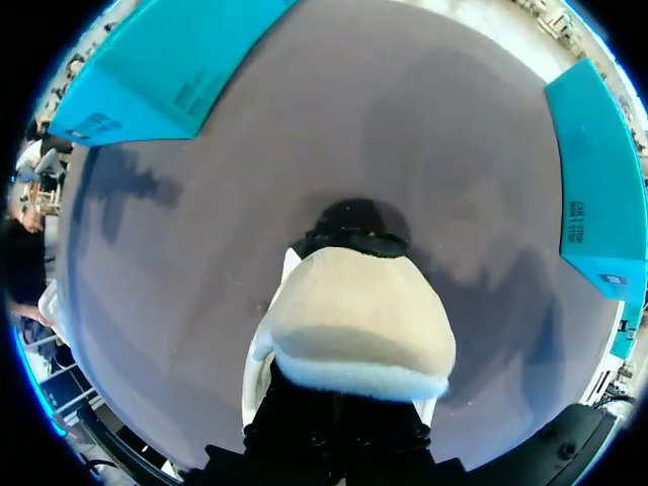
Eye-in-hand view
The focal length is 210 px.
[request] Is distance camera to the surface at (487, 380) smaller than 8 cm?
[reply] no
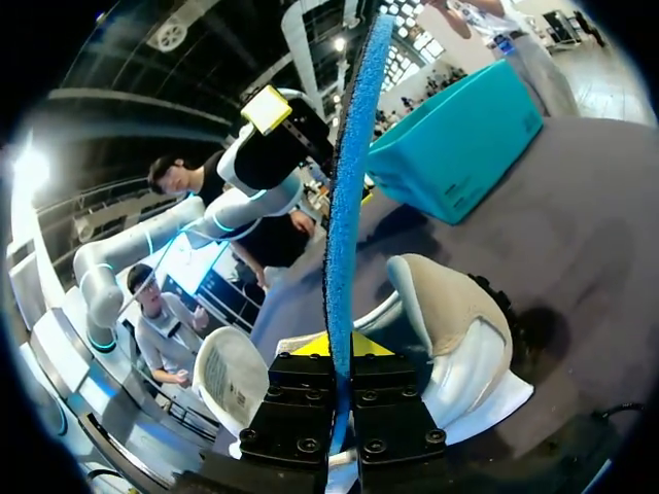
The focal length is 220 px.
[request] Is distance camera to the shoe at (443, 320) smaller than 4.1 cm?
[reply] no
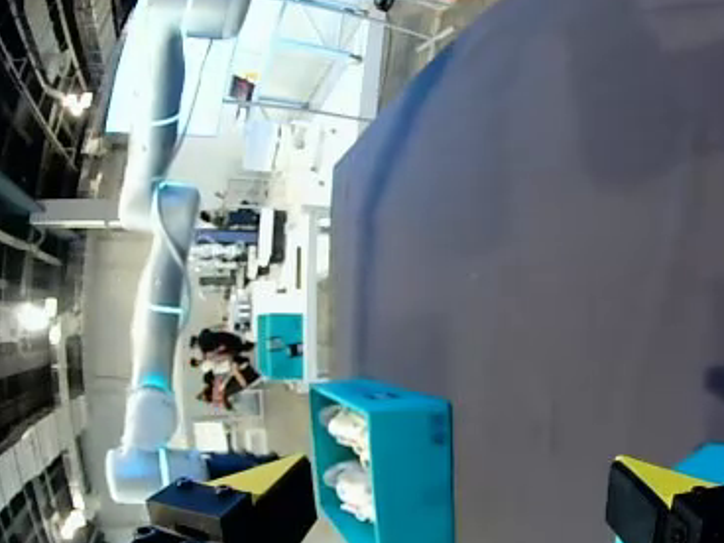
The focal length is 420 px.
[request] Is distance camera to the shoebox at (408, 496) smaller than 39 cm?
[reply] no
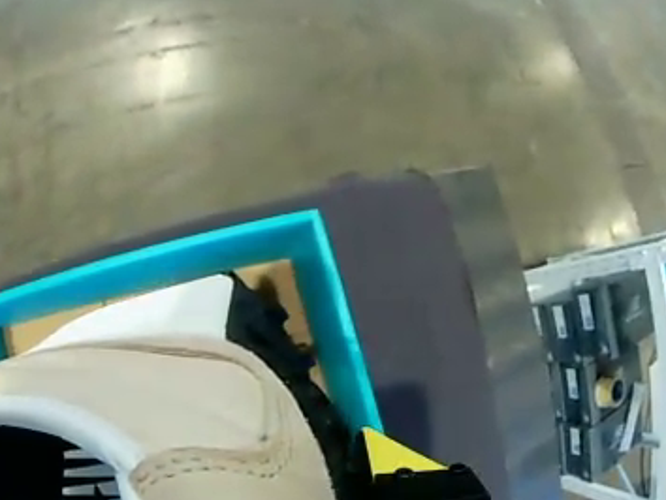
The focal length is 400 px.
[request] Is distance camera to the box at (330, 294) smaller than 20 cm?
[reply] no
